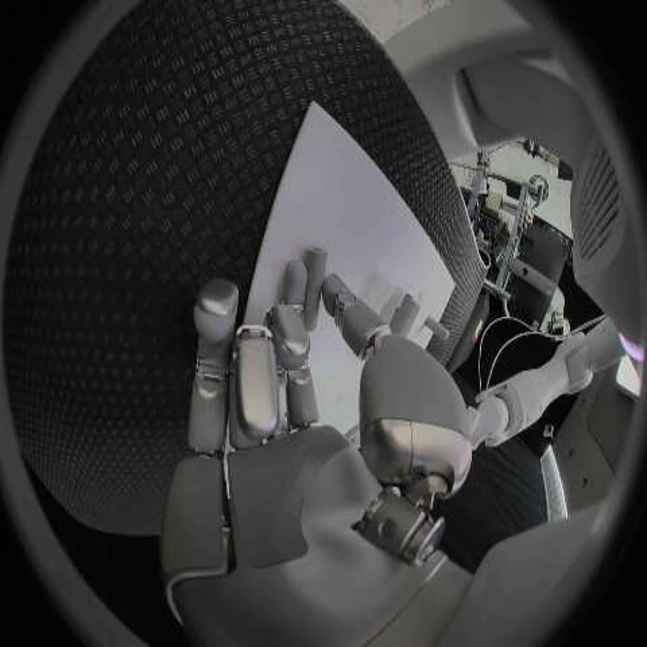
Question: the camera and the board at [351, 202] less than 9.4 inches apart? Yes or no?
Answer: Yes.

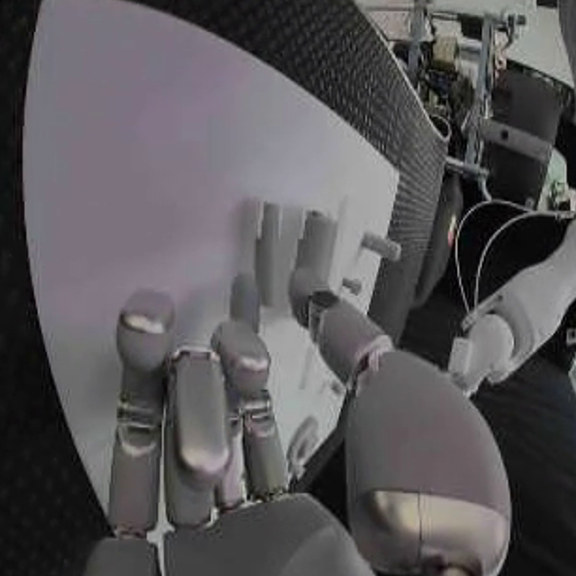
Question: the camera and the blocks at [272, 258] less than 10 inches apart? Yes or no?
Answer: Yes.

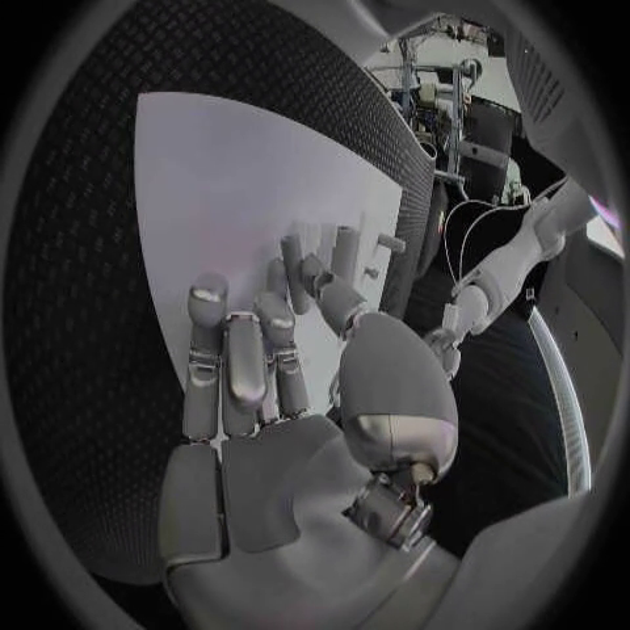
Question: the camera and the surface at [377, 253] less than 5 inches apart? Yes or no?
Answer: No.

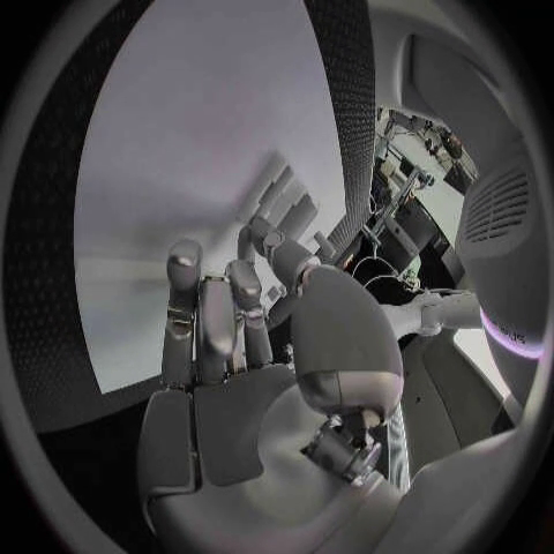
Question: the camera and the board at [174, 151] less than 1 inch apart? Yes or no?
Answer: No.

